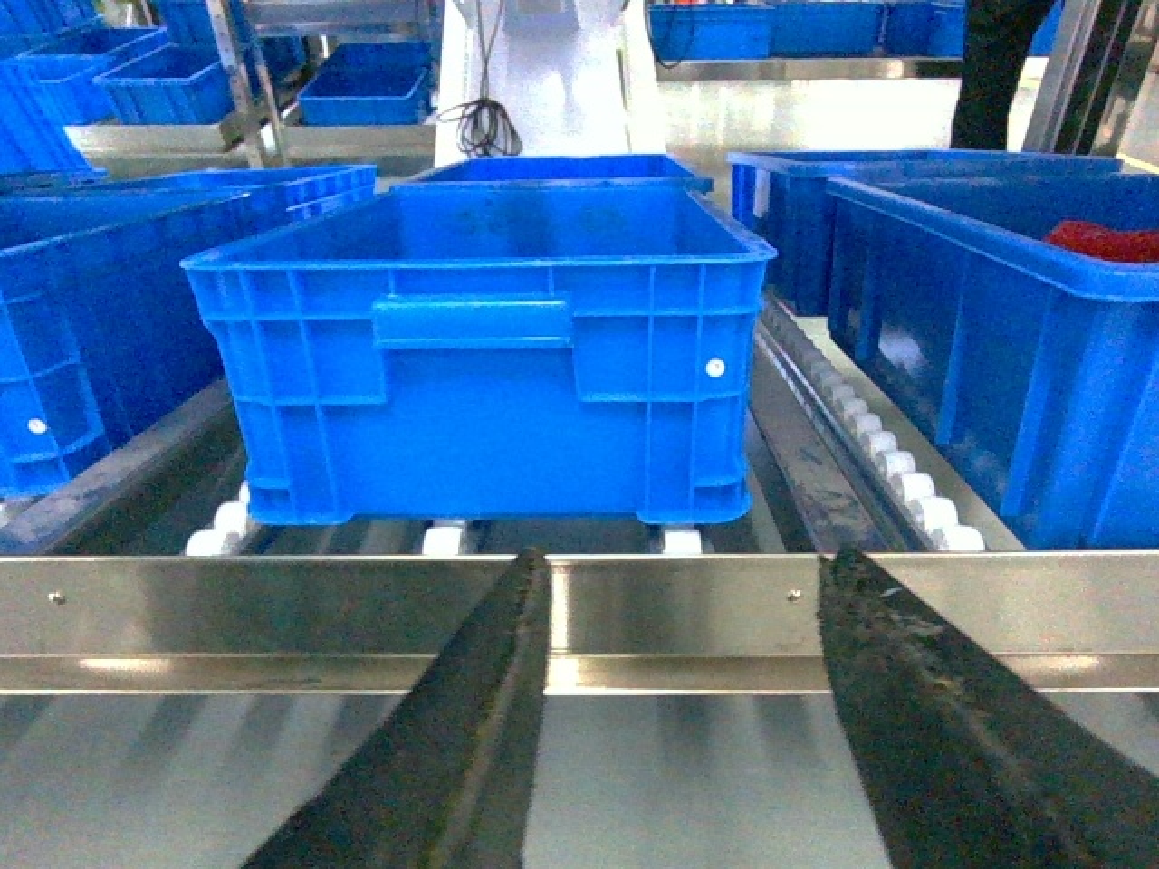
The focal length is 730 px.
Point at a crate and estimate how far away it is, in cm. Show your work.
Pixel: (480, 352)
Edge pixels: (224, 355), (749, 353)
Span in the image = √((749 - 224)² + (355 - 353)²) = 525 px
Actual span ≈ 29.2 cm
Distance from the camera = focal length · actual span / span in the image = 730 · 29.2 / 525 = 40.6 cm
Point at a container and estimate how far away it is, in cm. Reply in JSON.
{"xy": [1011, 343], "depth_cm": 43.0}
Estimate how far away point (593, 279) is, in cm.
36.7
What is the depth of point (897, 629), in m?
0.078
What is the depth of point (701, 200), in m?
0.636
